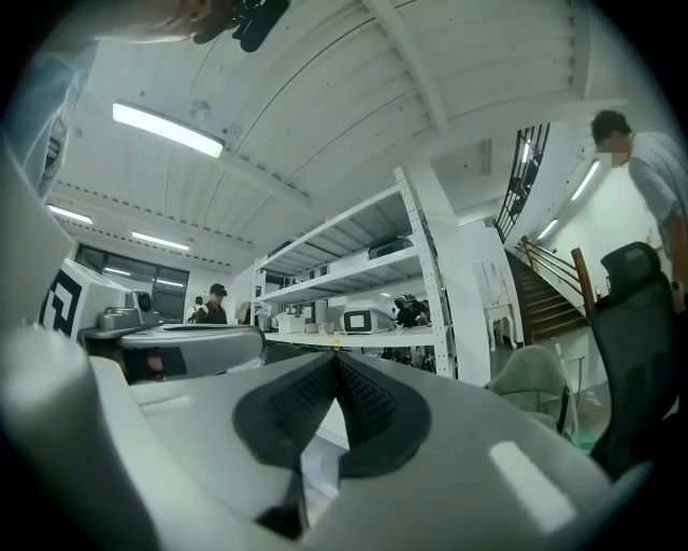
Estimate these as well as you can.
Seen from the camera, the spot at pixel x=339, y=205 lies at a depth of 7 feet.
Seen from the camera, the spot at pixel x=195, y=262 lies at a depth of 12 feet.
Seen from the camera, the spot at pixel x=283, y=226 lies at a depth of 9 feet.
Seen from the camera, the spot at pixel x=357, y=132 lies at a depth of 4 feet.
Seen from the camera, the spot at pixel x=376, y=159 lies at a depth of 6 feet.
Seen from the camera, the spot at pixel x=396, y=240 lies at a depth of 3 feet.
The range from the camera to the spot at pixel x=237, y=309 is 14 feet.
